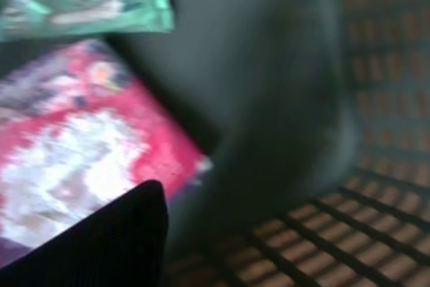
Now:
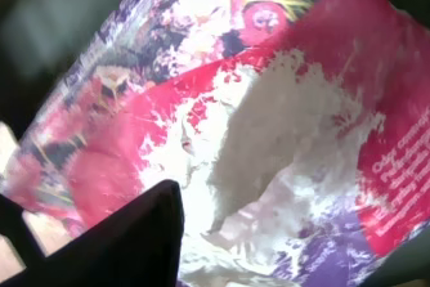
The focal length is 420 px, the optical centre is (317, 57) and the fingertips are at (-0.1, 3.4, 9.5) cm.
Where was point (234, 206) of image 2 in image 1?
[69, 180]
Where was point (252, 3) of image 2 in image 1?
[93, 84]
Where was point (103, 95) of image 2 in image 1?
out of view
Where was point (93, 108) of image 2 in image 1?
out of view
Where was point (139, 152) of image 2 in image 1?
[9, 154]
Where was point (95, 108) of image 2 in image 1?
out of view
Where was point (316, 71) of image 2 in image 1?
[121, 119]
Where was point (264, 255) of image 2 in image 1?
[80, 207]
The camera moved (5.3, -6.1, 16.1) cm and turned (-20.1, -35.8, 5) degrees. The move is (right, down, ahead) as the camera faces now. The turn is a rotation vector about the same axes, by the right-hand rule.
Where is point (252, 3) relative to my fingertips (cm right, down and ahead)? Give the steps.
In image 1: (93, 84)
Lens distortion: small
Corrected for the turn = (93, 84) rotated by (20.1, 35.8, -5) degrees = (370, -59)
Shift in x = 370 - 252 = 118 px
Pixels from centre = 370 - 317 = 53 px
Depth = (focal length * move right - pixels from centre * move ahead) / shift = (420 * 5.3 - 53 * 16.1) / 118 = (2226 - 853.3) / 118 = 1372.7 / 118 = 11.6 cm
Right of the camera = (x - centre x) * depth / focal length = (252 - 317) * 11.6 / 420 = -1.8 cm
Down from the camera = (y - centre y) * depth / focal length = (3 - 57) * 11.6 / 420 = -1.5 cm
From the fingertips = (right, down, depth) - fingertips = (-1.8, -1.5, 11.6) - (-0.1, 3.4, 9.5) = (-1.7, -4.9, 2.1) cm
Would the fingertips close on that exact spot? no
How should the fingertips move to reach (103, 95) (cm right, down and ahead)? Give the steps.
In image 1: out of view, so can't triangulate
Depth ≈ 12.8 cm
Right of the camera = (x - centre x) * depth / focal length = (103 - 317) * 12.8 / 420 = -6.5 cm
Down from the camera = (y - centre y) * depth / focal length = (95 - 57) * 12.8 / 420 = 1.2 cm
From the fingertips = (right, down, depth) - fingertips = (-6.5, 1.2, 12.8) - (-0.1, 3.4, 9.5) = (-6.4, -2.2, 3.3) cm
Would the fingertips close on that exact spot? no
